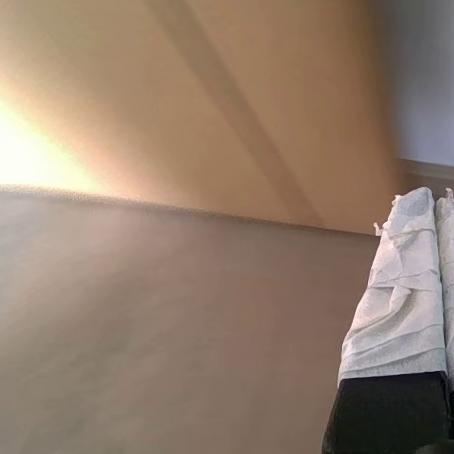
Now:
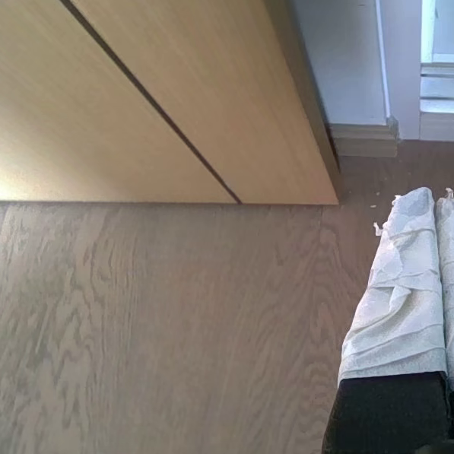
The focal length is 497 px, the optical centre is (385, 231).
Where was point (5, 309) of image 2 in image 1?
[92, 300]
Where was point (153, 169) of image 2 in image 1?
[241, 187]
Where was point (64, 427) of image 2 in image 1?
[129, 419]
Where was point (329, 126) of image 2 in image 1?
[411, 162]
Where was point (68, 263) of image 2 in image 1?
[151, 264]
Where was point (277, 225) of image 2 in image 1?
[348, 251]
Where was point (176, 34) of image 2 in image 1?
[290, 74]
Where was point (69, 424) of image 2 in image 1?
[134, 417]
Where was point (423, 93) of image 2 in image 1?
out of view
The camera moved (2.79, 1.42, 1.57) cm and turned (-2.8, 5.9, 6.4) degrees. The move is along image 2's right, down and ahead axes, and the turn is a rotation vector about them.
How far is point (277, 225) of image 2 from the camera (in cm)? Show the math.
Same point in image 1: (348, 251)
Lens distortion: small
With the camera's turn undone = (348, 251) rotated by (2.8, -5.9, -6.4) degrees = (297, 234)
Disparity in x = 297 - 277 = 20 px
Pixels from centre = 297 - 385 = -88 px
Depth = (focal length * move right - pixels from centre * move ahead) / disparity = (497 * 2.79 - (-88) * 1.57) / 20 = (1386.63 - (-138.16)) / 20 = 1524.79 / 20 = 76.2 cm
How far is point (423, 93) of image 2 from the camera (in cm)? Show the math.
Same point in image 1: out of view, so can't triangulate
Estimated depth: about 77.6 cm
